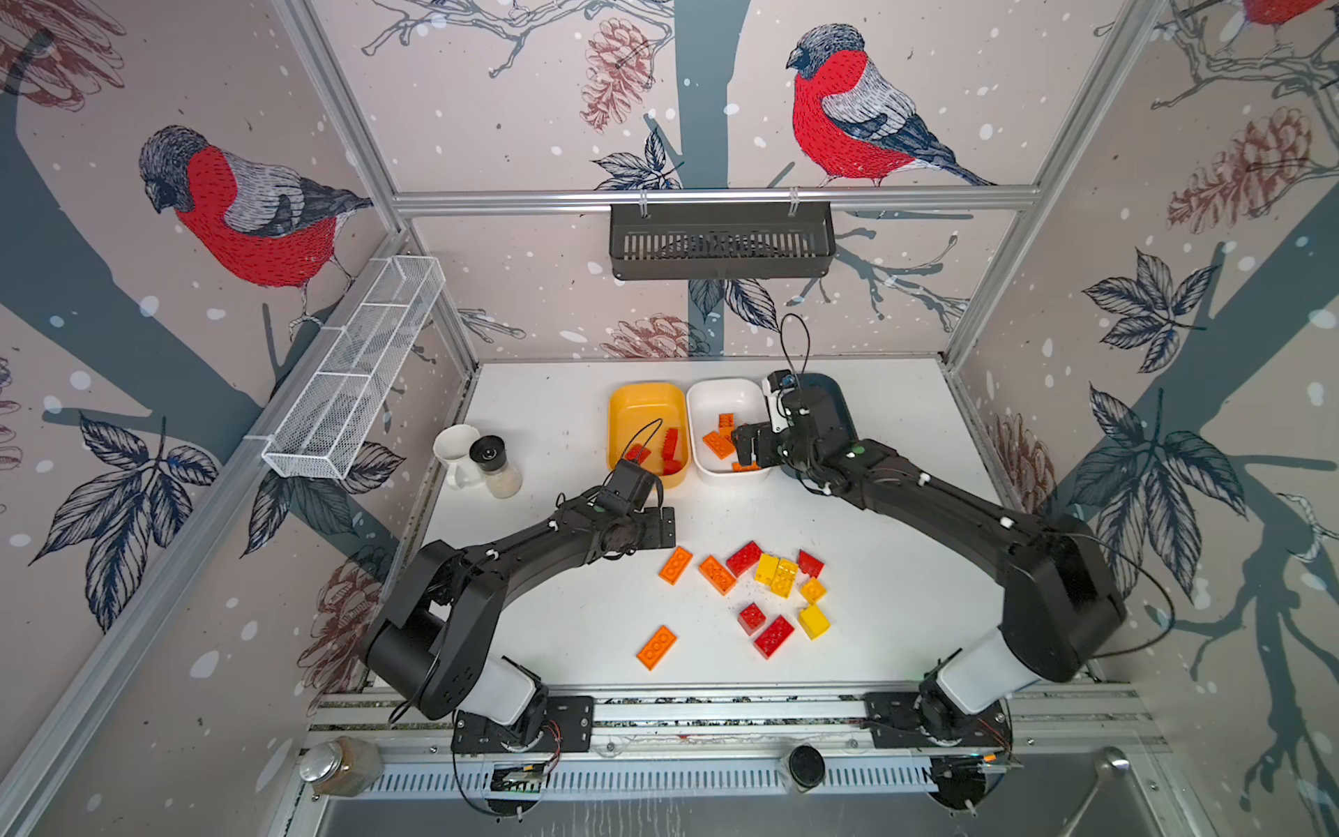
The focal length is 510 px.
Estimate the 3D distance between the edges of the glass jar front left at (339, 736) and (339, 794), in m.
0.069
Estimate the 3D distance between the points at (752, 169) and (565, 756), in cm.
100.5
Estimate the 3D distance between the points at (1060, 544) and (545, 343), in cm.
106.6
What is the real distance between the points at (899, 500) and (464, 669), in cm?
46.8
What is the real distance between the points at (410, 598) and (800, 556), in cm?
63.8
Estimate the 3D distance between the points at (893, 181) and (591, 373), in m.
0.758
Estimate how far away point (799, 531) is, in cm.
94.7
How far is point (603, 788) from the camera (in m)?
0.704
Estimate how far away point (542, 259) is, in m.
1.071
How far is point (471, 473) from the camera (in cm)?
97.1
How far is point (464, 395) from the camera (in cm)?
123.0
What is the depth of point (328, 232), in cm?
81.7
